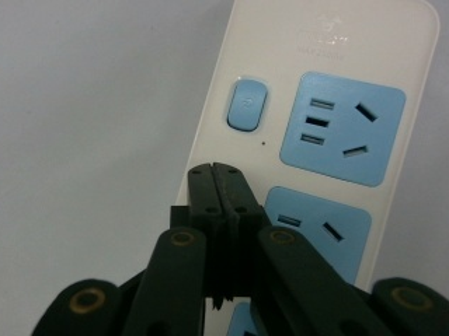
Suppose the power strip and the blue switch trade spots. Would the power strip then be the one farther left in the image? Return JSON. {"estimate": "yes"}
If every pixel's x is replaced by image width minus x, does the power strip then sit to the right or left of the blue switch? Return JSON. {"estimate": "left"}
